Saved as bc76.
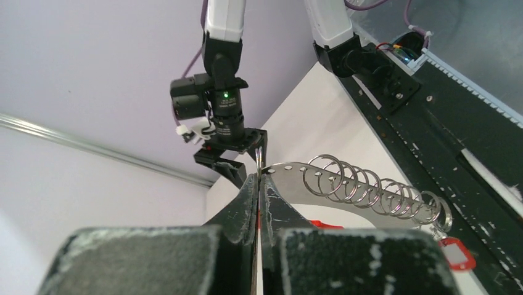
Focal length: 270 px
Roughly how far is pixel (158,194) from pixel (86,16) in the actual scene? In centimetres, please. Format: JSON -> {"estimate_cm": 59.6}
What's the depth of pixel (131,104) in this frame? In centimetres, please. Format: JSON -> {"estimate_cm": 85.5}
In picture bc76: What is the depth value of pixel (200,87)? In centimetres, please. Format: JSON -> {"estimate_cm": 43.8}
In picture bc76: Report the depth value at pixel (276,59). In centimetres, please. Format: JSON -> {"estimate_cm": 82.1}
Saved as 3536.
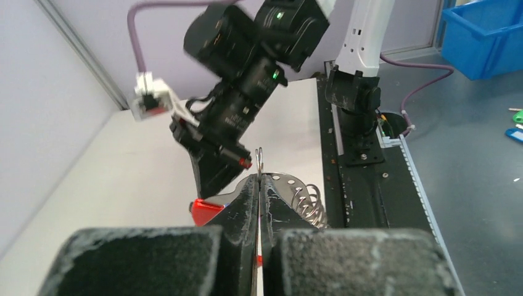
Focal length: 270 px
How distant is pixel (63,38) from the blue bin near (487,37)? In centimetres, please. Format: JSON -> {"estimate_cm": 106.4}
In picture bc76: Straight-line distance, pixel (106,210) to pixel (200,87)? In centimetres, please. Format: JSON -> {"estimate_cm": 62.2}
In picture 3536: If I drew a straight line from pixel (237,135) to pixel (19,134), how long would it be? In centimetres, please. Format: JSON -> {"estimate_cm": 64.5}
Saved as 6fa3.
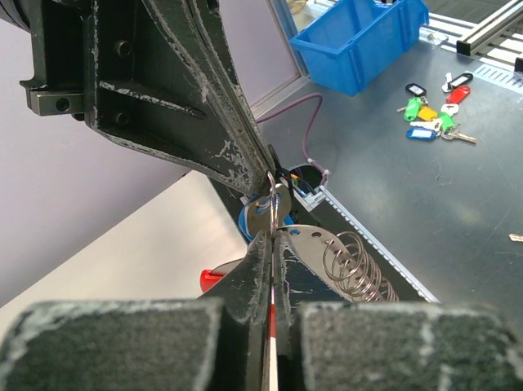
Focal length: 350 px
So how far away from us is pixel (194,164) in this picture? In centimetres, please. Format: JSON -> {"estimate_cm": 15.3}
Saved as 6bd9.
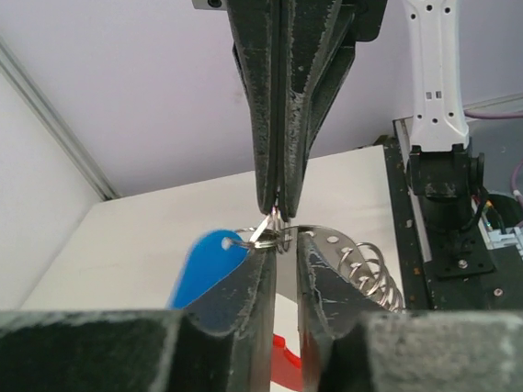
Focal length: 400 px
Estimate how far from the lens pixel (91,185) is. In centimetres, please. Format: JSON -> {"estimate_cm": 101.5}
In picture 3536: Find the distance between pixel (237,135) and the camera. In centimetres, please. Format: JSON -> {"estimate_cm": 32.9}
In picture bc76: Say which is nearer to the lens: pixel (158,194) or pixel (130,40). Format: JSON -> {"estimate": "pixel (130,40)"}
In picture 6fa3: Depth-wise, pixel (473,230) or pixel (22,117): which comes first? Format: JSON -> {"estimate": "pixel (473,230)"}
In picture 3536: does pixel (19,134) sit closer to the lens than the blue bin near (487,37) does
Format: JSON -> {"estimate": false}
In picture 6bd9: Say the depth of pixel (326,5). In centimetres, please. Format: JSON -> {"estimate_cm": 10.8}
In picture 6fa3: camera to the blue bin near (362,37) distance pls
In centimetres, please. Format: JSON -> {"estimate_cm": 63.1}
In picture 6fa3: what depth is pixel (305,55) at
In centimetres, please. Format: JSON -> {"estimate_cm": 73.2}
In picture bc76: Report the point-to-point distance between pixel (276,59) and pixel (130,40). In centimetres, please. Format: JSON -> {"estimate_cm": 41.9}
